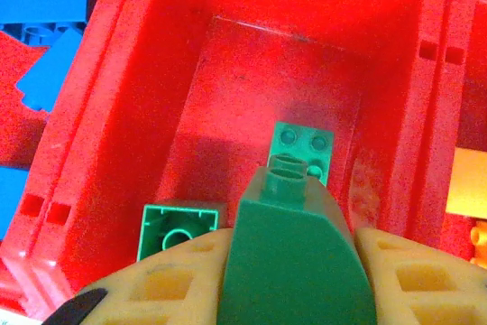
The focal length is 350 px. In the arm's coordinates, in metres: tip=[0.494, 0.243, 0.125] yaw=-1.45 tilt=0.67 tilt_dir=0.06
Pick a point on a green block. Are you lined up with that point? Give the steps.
Green block: at (294, 254)
Spot straight below the gripper: (295, 247)
Gap right in the image: about -0.002 m
Gap up in the image: about 0.002 m
Image right, in the arm's axes = (cos(yaw), sin(yaw)) = (cos(-1.45), sin(-1.45)) = (0.121, -0.993)
Image up, in the arm's axes = (-sin(yaw), cos(yaw)) = (0.993, 0.121)
Move = gap right * image right + gap up * image up = -0.002 * (0.121, -0.993) + 0.002 * (0.993, 0.121) = (0.002, 0.002) m
New position = tip + move = (0.494, 0.243) + (0.002, 0.002) = (0.496, 0.245) m
Length of the move = sqrt(0.002^2 + 0.002^2) = 0.003 m
Lined up (within 0.02 m)? 0.003 < 0.02, so yes
